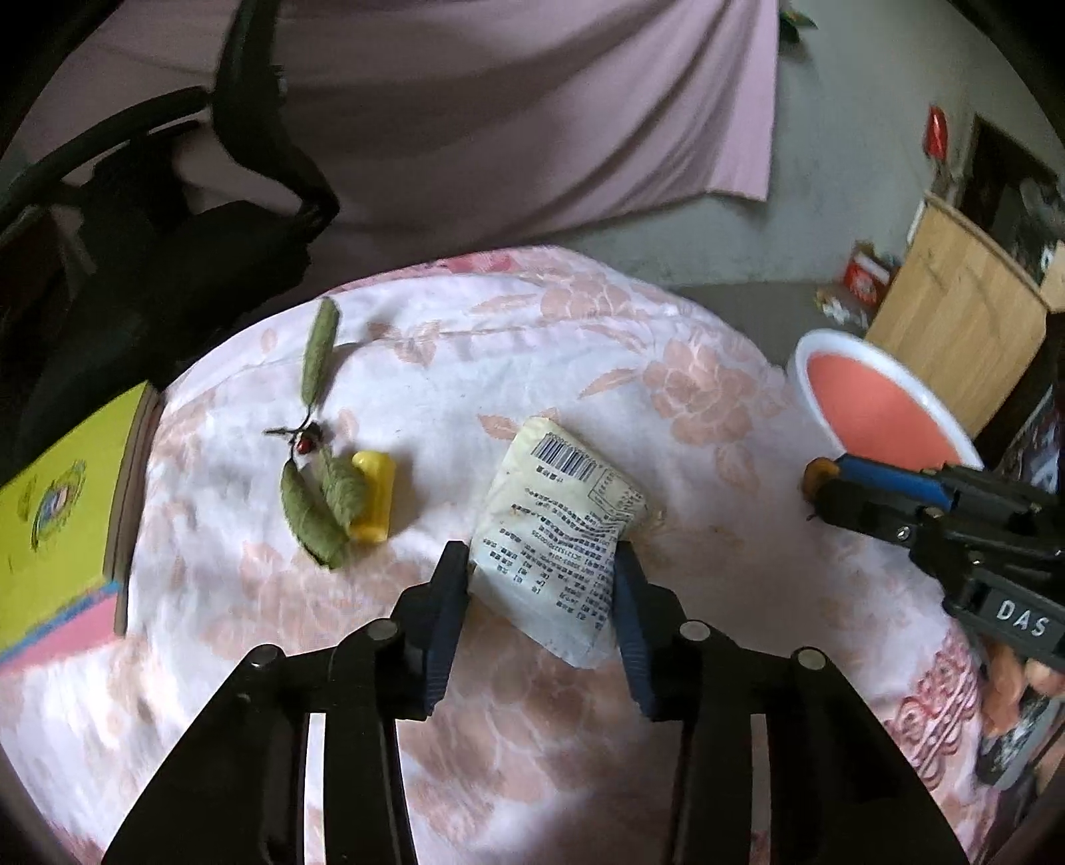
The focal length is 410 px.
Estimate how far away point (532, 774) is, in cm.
7.7
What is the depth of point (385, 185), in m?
0.663
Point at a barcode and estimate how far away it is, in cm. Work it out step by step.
Pixel: (571, 460)
Edges: (540, 442), (592, 473)
Size in pixels = sqrt((592 - 540)^2 + (473 - 442)^2) = 61 px
Actual size ≈ 2.0 cm
Distance from the camera = focal length * actual size / size in pixels = 410 * 2.0 / 61 = 13.4 cm
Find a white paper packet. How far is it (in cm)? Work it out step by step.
Pixel: (556, 515)
Edges: (478, 522), (613, 555)
Size in pixels = sqrt((613 - 478)^2 + (555 - 522)^2) = 139 px
Actual size ≈ 4.0 cm
Distance from the camera = focal length * actual size / size in pixels = 410 * 4.0 / 139 = 11.8 cm
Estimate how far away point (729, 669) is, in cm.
6.3
